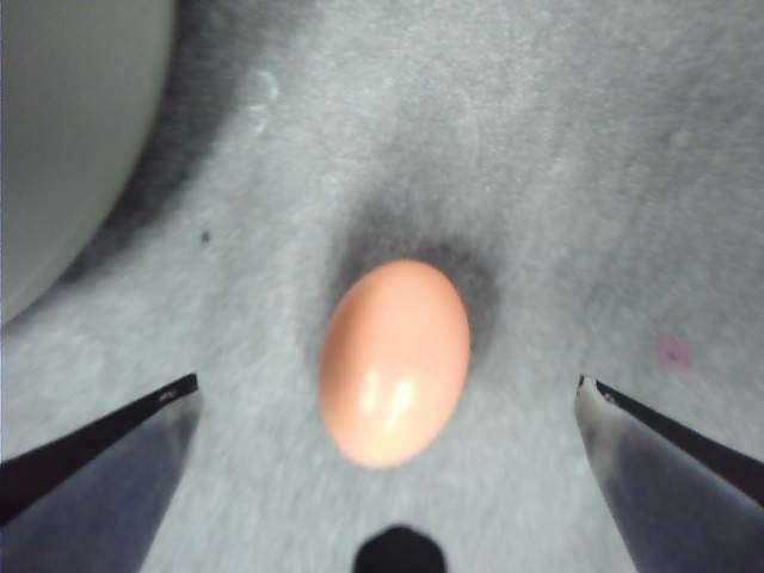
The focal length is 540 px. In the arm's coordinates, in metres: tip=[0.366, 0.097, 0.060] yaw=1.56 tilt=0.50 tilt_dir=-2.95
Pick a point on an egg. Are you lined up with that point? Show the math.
Egg: at (394, 362)
Going straight down, the gripper lands at: (396, 385)
Error right in the image ≈ -0.001 m
Error up in the image ≈ 0.007 m
Image right, in the arm's axes = (cos(yaw), sin(yaw)) = (cos(1.56), sin(1.56)) = (0.011, 1.000)
Image up, in the arm's axes = (-sin(yaw), cos(yaw)) = (-1.000, 0.011)
Move = error right · image right + error up · image up = -0.001 · (0.011, 1.000) + 0.007 · (-1.000, 0.011) = (-0.007, -0.001) m
Target = tip + move = (0.366, 0.097) + (-0.007, -0.001) = (0.359, 0.096) m
Length of the move = √((-0.007)² + (-0.001)²) = 0.007 m
Lined up (within 0.02 m)? 0.007 < 0.02, so yes
